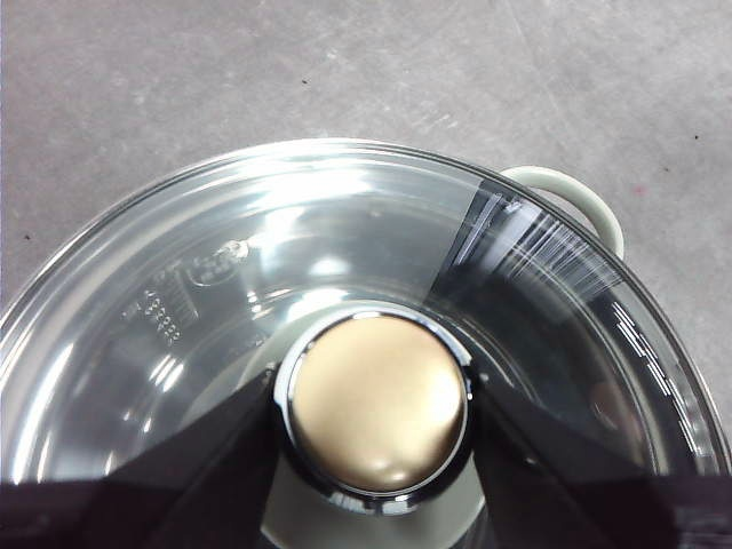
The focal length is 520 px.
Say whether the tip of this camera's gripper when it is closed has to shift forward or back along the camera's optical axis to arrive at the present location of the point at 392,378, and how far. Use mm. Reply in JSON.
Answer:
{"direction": "back", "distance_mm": 24}

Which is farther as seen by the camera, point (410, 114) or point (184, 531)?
point (410, 114)

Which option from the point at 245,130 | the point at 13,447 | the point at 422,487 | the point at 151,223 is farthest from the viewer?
the point at 245,130

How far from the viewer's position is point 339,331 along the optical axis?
0.11 meters

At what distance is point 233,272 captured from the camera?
207mm

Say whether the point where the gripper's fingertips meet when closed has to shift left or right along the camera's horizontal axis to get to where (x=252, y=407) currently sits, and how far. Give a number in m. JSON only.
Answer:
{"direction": "left", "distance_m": 0.025}

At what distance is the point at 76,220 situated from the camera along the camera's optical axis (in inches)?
13.32

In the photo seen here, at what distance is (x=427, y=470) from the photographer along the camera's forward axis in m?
0.10

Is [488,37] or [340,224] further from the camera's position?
[488,37]

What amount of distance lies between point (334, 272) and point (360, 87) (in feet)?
0.83

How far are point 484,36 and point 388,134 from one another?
0.15 metres

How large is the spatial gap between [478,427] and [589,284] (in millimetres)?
108

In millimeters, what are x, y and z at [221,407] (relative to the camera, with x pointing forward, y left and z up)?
(105, 31, -27)

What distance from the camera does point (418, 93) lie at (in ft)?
1.41

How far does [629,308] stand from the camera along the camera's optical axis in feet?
0.65

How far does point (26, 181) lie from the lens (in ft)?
1.14

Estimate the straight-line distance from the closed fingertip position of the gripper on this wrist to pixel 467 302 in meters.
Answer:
0.10

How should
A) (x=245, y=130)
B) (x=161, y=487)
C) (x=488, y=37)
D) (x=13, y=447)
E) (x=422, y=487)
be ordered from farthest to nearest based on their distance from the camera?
(x=488, y=37) → (x=245, y=130) → (x=13, y=447) → (x=422, y=487) → (x=161, y=487)

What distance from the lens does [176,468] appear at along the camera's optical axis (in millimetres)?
82

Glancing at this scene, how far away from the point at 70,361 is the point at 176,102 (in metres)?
0.27

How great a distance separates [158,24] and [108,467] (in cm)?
37.5

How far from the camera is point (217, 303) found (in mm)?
206

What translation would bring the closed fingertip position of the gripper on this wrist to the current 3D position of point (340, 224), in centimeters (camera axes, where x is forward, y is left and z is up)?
(8.2, 1.4, 4.8)

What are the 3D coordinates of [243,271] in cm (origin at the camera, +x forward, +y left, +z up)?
(20.8, 5.3, 0.1)

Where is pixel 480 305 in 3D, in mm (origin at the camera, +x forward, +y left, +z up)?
(221, -45, -13)

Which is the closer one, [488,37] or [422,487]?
[422,487]

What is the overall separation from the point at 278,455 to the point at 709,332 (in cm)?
35.2
